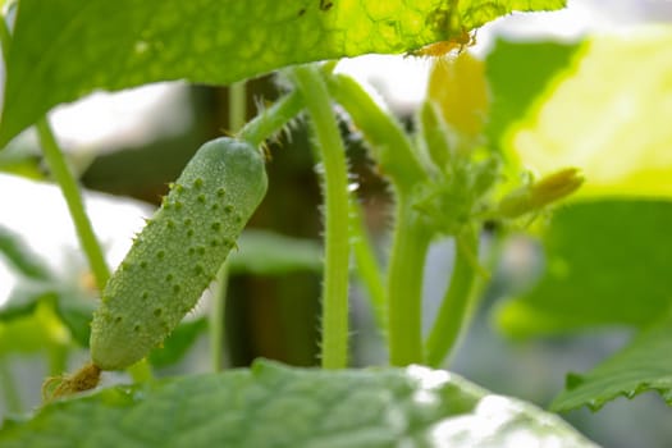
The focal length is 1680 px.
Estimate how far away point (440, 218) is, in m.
0.493
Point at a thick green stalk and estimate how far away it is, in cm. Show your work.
Position in the image: (332, 216)
Opposite edges: (316, 68), (342, 365)
Size in pixels = sqrt((342 - 316)^2 + (365 - 68)^2) = 298 px
Real size ≈ 8.2 cm
Distance = focal length * real size / size in pixels = 1680 * 8.2 / 298 = 46.2 cm
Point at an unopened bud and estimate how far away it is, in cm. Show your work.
Position in the image: (540, 192)
Opposite edges: (498, 211), (581, 176)
Size in pixels = sqrt((581 - 498)^2 + (211 - 176)^2) = 90 px
Real size ≈ 2.7 cm
Distance = focal length * real size / size in pixels = 1680 * 2.7 / 90 = 50.4 cm
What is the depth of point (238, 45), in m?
0.424
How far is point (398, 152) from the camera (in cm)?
50.1
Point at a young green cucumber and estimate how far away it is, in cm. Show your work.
Position in the image: (178, 252)
Opposite edges: (101, 368), (250, 145)
Size in pixels = sqrt((250 - 101)^2 + (368 - 145)^2) = 268 px
Real size ≈ 6.6 cm
Distance = focal length * real size / size in pixels = 1680 * 6.6 / 268 = 41.4 cm
